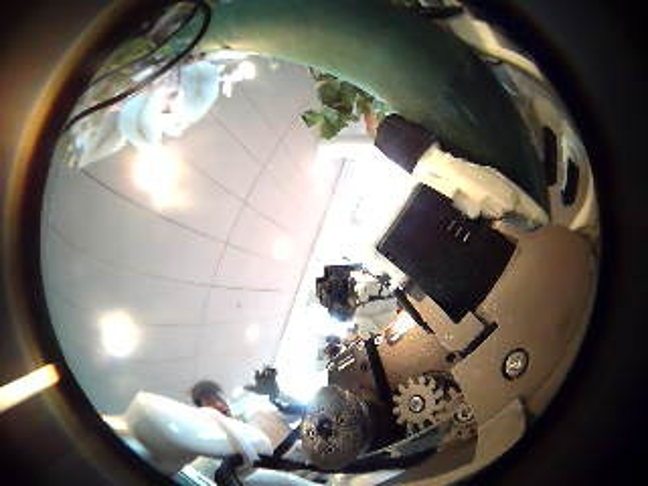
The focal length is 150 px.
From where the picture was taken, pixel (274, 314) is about 264.1 cm away.
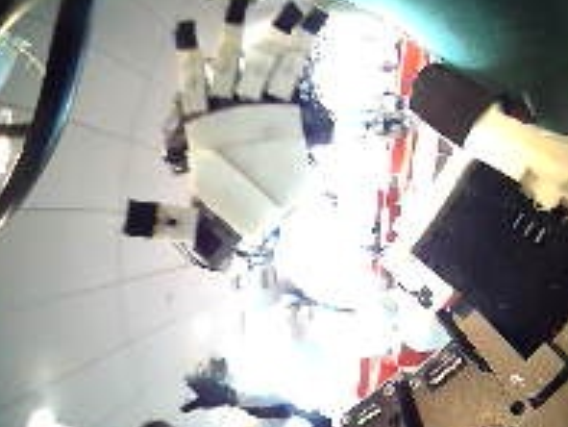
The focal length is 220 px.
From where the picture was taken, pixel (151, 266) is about 182.3 cm away.
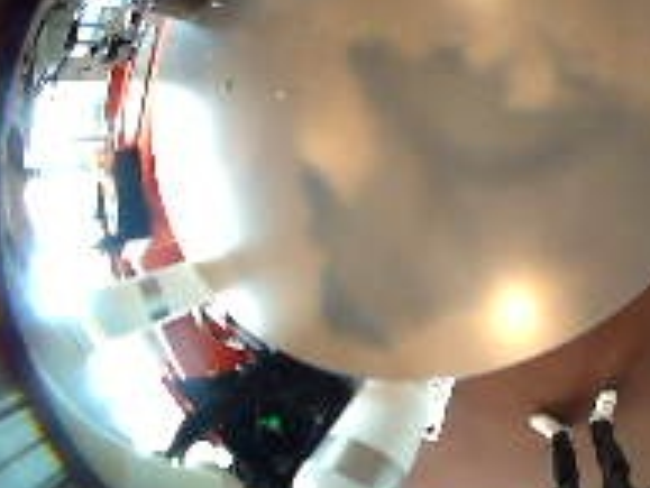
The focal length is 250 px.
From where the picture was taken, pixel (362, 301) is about 22.0 cm away.
